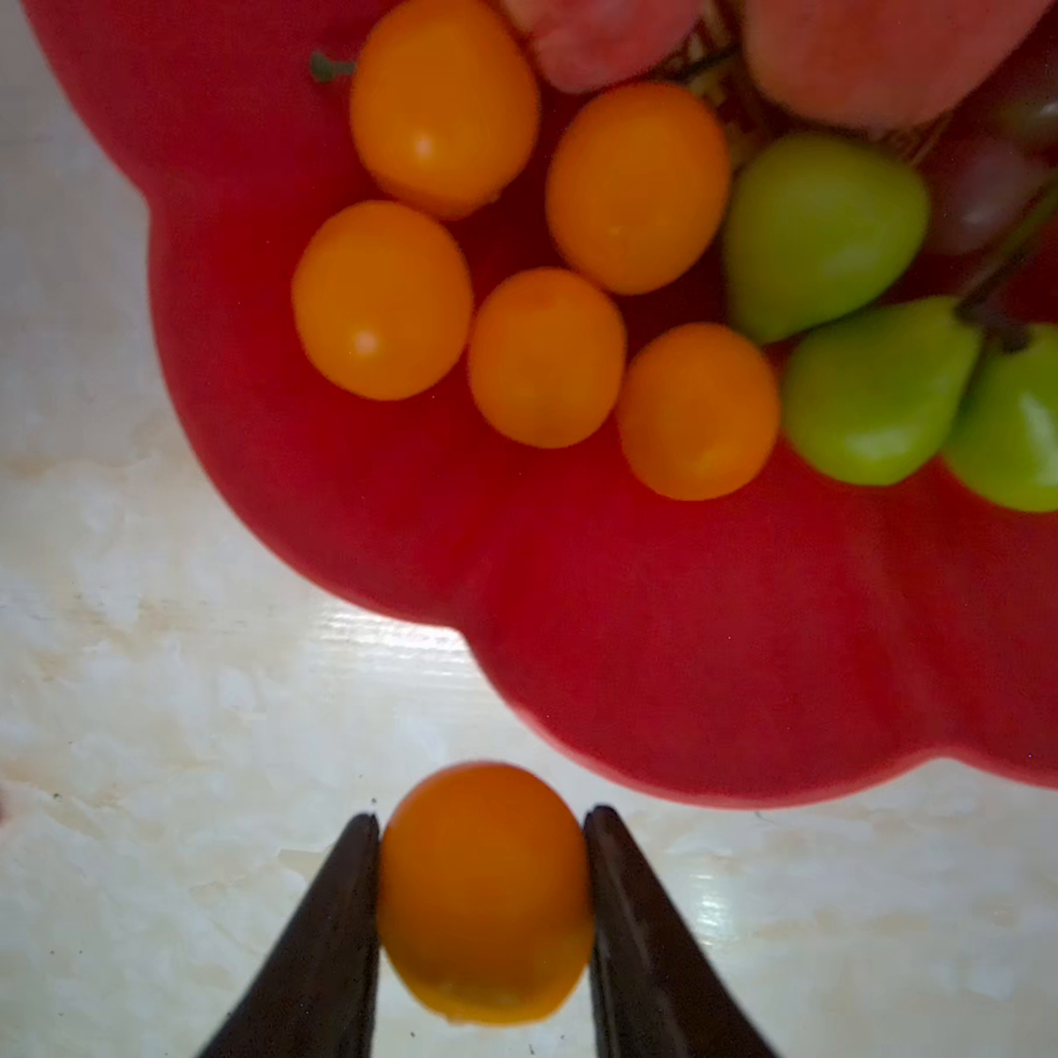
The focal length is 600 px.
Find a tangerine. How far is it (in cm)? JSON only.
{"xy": [483, 893], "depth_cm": 7.8}
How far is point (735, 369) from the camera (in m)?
0.109
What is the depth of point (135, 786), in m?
0.229
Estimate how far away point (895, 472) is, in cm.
10.8
